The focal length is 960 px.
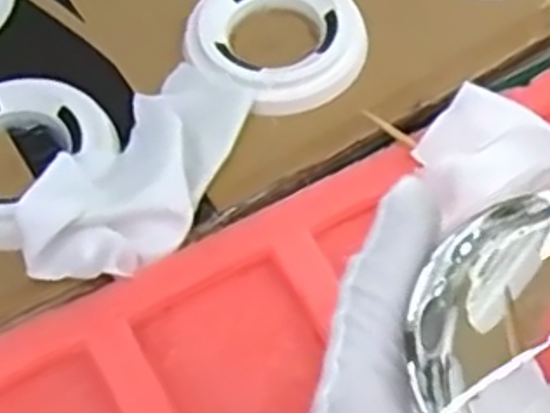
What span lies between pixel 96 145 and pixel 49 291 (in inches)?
2.28

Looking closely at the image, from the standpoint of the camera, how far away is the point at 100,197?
33.3cm

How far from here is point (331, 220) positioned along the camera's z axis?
1.103 feet

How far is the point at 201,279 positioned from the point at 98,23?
13.7cm

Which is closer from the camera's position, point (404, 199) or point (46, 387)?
point (404, 199)

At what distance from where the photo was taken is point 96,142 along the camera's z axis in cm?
35.7

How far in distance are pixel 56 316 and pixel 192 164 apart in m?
0.074

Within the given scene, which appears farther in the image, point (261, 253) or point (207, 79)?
point (207, 79)

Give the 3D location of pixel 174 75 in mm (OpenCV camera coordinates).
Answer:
(-40, -52, 381)

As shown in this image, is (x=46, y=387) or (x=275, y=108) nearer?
(x=46, y=387)

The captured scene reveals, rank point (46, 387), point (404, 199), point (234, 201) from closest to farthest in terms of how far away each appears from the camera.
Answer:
point (404, 199) < point (46, 387) < point (234, 201)

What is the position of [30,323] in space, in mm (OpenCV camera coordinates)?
(-81, 39, 324)

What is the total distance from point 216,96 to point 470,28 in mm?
123

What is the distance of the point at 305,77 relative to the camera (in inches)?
14.67

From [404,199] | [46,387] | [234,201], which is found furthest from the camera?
[234,201]

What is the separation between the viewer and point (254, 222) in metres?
0.338

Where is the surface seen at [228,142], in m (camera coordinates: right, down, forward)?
(-0.017, -0.024, 0.360)

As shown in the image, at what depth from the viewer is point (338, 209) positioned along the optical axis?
33.8cm

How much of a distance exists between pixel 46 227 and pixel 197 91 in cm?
8.4

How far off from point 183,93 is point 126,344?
105 millimetres

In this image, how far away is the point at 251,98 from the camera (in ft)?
1.208

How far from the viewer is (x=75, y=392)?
311 mm

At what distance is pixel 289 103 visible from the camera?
1.213 ft
